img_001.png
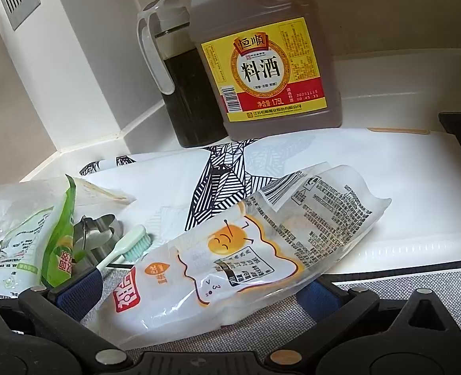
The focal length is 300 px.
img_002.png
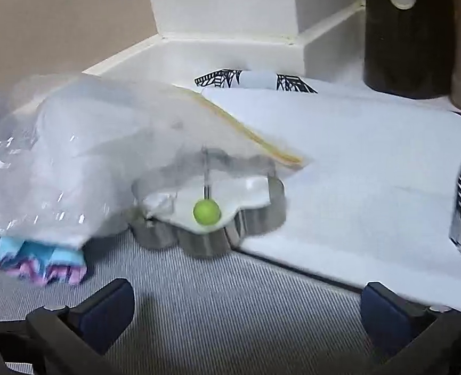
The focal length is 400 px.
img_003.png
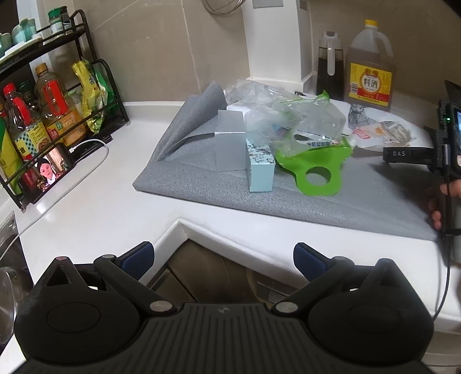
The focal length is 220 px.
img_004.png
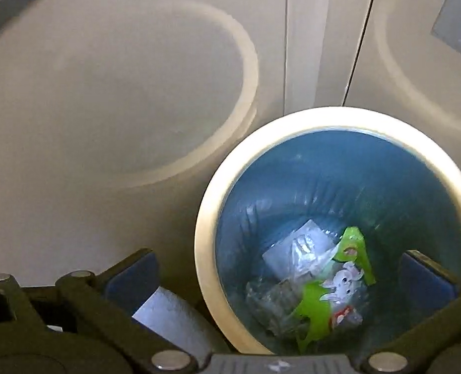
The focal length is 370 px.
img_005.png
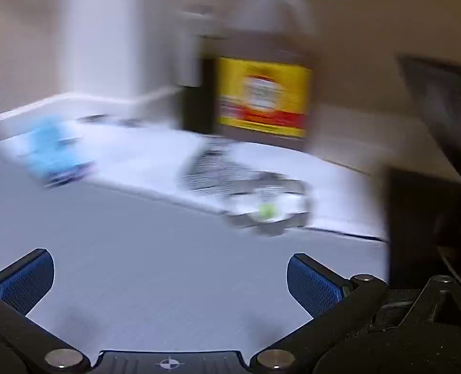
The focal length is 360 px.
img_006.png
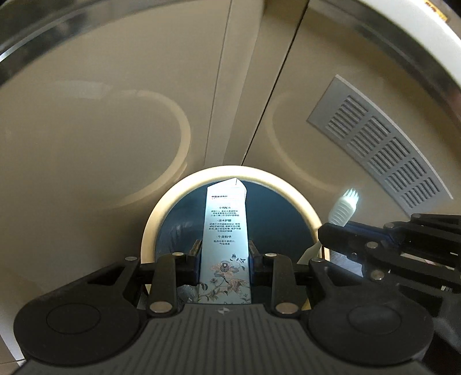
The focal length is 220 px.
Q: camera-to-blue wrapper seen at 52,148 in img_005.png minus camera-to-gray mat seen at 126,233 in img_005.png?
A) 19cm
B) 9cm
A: B
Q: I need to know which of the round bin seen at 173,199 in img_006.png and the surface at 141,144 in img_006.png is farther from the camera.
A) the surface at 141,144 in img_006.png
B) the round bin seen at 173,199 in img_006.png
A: B
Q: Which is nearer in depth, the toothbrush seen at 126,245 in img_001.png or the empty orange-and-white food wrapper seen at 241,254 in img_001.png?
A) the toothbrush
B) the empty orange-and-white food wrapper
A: B
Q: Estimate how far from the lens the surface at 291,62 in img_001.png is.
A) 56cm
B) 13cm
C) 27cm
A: C
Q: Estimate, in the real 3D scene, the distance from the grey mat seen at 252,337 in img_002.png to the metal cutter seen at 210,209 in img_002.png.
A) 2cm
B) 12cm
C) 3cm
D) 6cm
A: D
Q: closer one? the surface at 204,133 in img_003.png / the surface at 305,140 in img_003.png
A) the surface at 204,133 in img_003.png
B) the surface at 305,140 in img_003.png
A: B
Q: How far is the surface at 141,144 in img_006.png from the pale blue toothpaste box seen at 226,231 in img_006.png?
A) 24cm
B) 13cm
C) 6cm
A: B
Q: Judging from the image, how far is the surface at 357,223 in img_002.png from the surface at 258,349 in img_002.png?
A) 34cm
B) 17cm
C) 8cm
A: C
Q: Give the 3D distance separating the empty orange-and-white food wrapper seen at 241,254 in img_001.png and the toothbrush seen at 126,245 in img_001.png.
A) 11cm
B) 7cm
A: A
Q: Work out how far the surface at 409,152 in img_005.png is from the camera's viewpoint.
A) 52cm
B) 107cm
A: A
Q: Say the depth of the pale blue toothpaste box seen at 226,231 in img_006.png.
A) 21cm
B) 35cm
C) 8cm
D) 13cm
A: D
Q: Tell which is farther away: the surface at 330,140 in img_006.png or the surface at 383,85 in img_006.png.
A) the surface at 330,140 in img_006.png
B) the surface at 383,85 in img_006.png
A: A
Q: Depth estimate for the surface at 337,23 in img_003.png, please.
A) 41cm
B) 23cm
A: A
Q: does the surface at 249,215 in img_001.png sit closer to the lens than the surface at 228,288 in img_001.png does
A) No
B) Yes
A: A
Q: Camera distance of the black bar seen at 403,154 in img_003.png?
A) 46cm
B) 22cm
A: B
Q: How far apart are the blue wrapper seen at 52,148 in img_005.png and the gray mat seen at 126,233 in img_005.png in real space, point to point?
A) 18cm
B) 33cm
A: A
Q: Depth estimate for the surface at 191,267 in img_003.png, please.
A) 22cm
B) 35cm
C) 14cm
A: B
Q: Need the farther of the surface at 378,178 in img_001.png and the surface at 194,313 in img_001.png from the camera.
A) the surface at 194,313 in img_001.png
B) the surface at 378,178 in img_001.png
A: B
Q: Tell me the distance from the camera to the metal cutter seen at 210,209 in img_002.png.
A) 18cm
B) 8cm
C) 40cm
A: A
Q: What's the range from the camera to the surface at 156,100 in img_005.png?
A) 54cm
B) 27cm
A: A
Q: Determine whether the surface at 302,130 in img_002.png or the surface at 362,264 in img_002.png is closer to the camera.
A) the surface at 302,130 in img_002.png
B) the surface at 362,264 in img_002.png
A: B
